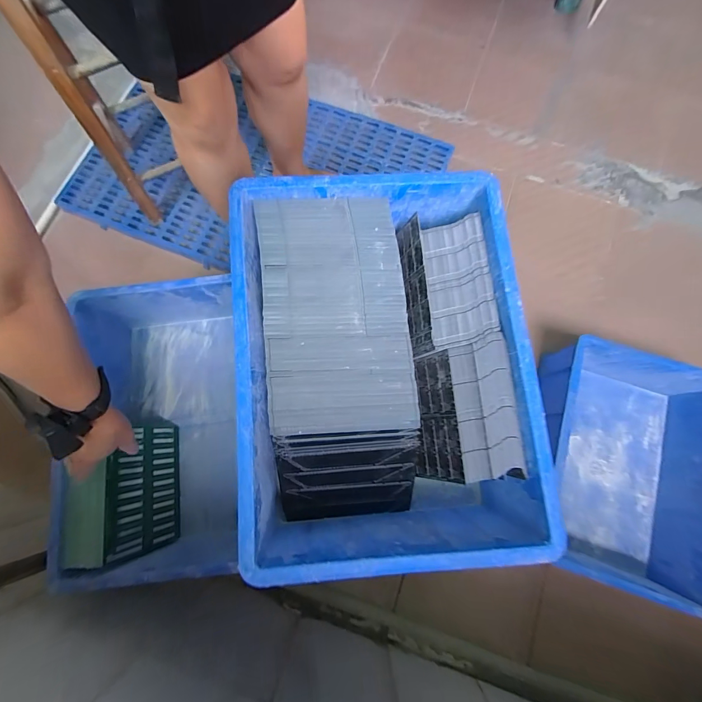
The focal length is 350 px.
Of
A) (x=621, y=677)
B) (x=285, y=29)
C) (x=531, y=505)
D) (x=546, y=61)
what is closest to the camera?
(x=531, y=505)

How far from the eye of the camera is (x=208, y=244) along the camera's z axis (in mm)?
961

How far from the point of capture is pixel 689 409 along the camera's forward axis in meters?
0.812

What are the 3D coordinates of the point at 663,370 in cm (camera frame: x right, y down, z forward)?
(70.6, 4.4, 79.5)

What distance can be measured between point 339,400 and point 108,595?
0.497 m

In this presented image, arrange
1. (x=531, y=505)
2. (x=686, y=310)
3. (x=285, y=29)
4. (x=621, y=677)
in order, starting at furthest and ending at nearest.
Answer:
(x=686, y=310) > (x=621, y=677) > (x=285, y=29) > (x=531, y=505)

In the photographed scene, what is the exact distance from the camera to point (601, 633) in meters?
0.738

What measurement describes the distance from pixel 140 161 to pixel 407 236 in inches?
37.16

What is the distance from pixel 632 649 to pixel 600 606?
0.289 feet

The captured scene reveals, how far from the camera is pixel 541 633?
0.753 m

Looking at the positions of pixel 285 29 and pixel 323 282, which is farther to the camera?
pixel 285 29

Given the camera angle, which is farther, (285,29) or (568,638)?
(568,638)

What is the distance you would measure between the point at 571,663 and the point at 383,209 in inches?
38.04

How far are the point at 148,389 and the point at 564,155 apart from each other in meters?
1.353

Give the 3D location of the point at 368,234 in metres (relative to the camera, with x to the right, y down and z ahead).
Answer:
(0.024, -0.156, 0.472)

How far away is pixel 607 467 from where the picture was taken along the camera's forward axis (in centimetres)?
83.3

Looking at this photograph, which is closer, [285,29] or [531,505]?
[531,505]

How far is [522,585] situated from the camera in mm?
776

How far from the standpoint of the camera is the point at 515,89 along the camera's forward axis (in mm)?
1195

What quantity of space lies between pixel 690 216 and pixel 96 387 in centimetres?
158.7

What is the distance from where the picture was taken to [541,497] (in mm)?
392

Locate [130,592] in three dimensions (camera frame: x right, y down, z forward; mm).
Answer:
(-362, 397, 578)

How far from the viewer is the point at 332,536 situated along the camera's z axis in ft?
1.437
